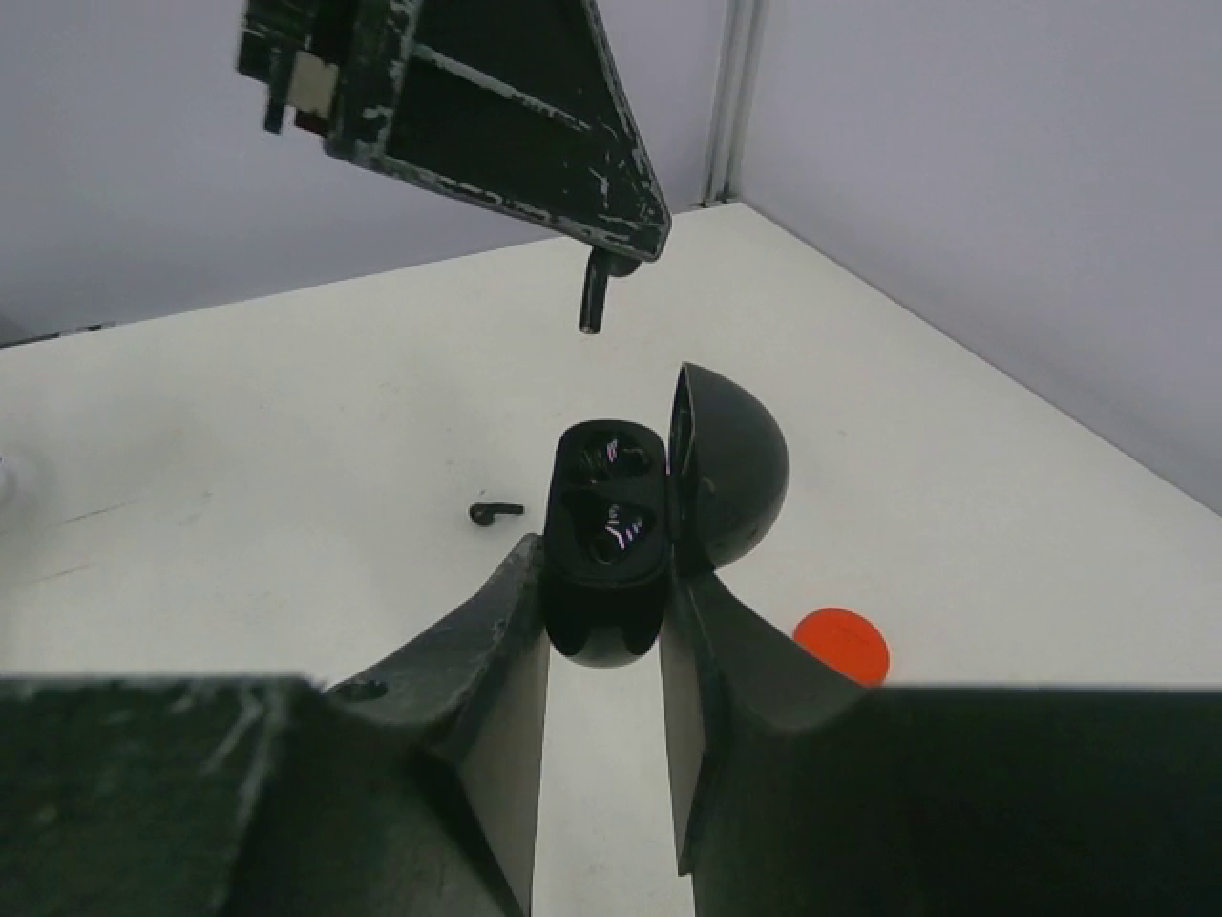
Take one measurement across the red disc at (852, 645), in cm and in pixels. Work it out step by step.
True span ≈ 4.6 cm
Edges: (807, 617), (888, 668)
Apparent span = √((888 - 807)² + (668 - 617)²) = 96 px
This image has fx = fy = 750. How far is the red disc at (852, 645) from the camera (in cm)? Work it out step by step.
Distance = focal length × true span / apparent span = 750 × 4.6 / 96 = 35.9 cm
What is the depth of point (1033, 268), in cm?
57.7
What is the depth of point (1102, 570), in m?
0.448
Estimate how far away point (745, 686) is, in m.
0.076
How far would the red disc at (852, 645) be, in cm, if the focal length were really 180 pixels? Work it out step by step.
Distance = focal length × true span / apparent span = 180 × 4.6 / 96 = 8.6 cm
